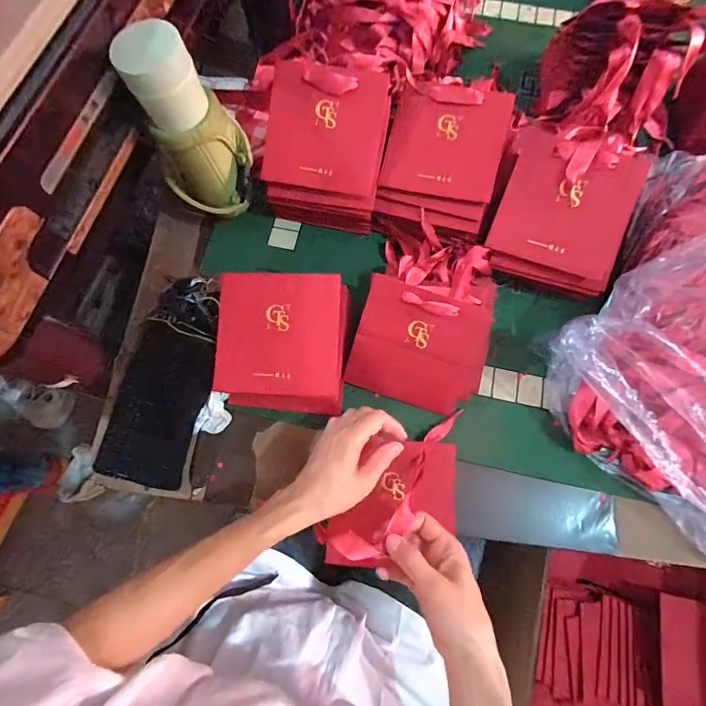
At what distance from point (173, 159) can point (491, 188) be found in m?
0.373

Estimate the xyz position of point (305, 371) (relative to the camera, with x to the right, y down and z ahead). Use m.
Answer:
(-0.055, 0.022, 0.458)

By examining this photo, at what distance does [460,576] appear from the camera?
34.5 centimetres

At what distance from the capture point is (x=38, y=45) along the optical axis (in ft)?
1.047

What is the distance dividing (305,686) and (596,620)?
1.590ft

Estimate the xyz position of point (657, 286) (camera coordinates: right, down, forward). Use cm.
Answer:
(33.4, -7.3, 42.9)

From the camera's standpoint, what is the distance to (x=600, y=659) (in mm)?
600

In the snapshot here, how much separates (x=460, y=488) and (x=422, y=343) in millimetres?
259

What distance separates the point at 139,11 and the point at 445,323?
0.446 m

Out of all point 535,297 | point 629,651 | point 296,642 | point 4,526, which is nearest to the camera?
point 296,642

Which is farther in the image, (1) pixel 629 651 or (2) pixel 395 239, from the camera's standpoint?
(1) pixel 629 651

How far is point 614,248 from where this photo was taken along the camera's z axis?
0.458 m

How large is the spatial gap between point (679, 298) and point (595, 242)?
4.10 inches

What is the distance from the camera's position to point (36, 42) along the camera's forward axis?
31.8cm

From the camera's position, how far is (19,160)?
1.047 ft

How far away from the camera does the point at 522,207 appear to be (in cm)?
46.9

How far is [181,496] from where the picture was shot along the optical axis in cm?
46.1

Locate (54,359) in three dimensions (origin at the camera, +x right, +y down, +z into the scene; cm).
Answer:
(-63.1, 1.4, 82.8)

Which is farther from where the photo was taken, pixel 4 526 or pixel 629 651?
pixel 4 526

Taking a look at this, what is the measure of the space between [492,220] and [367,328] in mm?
204

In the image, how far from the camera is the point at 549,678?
602 millimetres

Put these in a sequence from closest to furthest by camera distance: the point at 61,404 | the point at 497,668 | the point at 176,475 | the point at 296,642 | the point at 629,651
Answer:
the point at 497,668 → the point at 296,642 → the point at 176,475 → the point at 629,651 → the point at 61,404

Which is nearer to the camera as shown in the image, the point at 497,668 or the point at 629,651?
the point at 497,668
